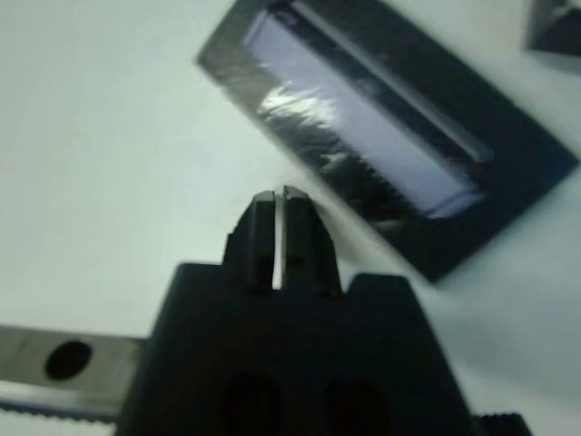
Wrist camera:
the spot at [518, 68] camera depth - 0.100 m
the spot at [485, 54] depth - 0.101 m
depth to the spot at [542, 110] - 0.099 m
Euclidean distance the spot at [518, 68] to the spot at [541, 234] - 0.065 m
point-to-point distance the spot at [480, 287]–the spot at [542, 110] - 0.073 m
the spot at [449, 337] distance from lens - 0.115 m
